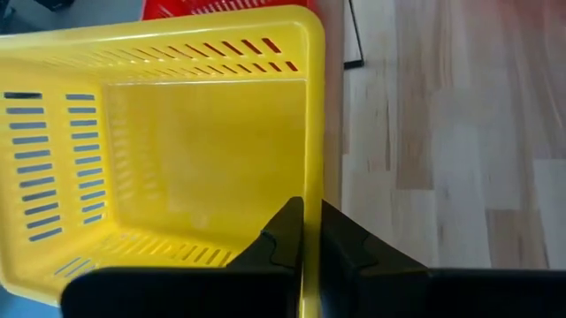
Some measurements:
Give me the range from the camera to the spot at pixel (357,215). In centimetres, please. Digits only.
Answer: 32.7
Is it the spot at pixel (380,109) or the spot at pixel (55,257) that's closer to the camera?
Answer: spot at pixel (55,257)
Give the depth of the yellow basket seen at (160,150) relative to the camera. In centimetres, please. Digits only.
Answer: 19.0
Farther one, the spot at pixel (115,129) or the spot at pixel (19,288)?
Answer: spot at pixel (115,129)
